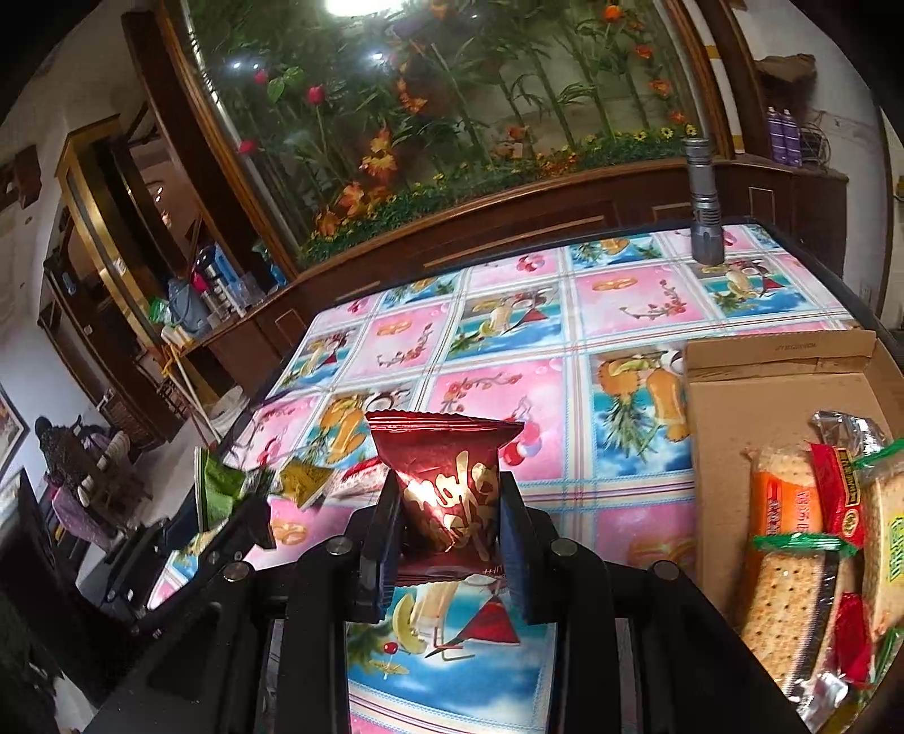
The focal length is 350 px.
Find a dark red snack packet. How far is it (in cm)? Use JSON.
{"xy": [444, 459], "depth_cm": 10.7}
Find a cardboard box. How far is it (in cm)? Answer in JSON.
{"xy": [733, 388], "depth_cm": 18.9}
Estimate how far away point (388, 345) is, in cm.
44.5
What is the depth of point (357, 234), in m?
1.206
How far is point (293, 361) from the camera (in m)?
0.544
